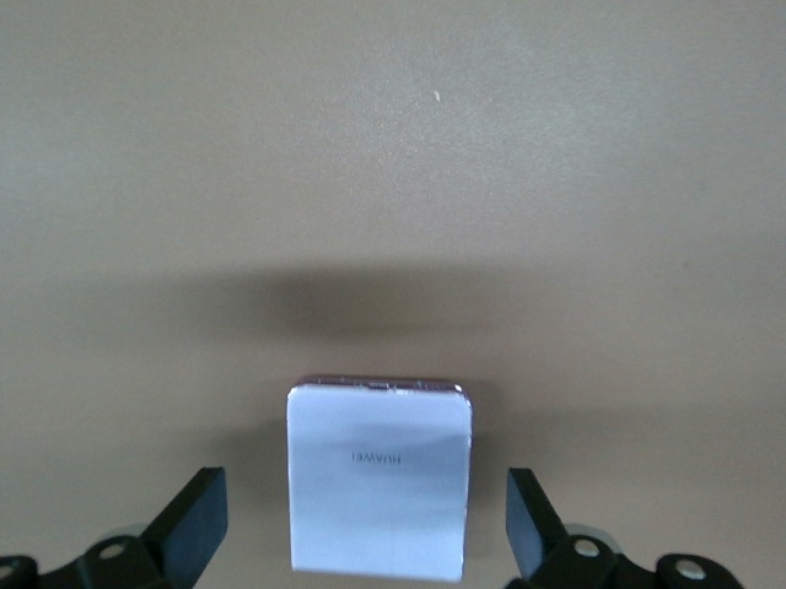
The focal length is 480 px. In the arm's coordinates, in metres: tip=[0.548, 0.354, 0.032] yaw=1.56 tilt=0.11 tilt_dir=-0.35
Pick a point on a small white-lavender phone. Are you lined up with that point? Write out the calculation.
Small white-lavender phone: at (382, 480)
Going straight down, the gripper lands at: (373, 443)
Error right in the image ≈ 0.003 m
Error up in the image ≈ -0.016 m
Image right, in the arm's axes = (cos(yaw), sin(yaw)) = (cos(1.56), sin(1.56)) = (0.011, 1.000)
Image up, in the arm's axes = (-sin(yaw), cos(yaw)) = (-1.000, 0.011)
Move = error right × image right + error up × image up = 0.003 × (0.011, 1.000) + (-0.016) × (-1.000, 0.011) = (0.016, 0.003) m
Target = tip + move = (0.548, 0.354) + (0.016, 0.003) = (0.564, 0.357) m
Length of the move = √(0.016² + 0.003²) = 0.016 m
Lined up (within 0.02 m)? 0.016 < 0.02, so yes
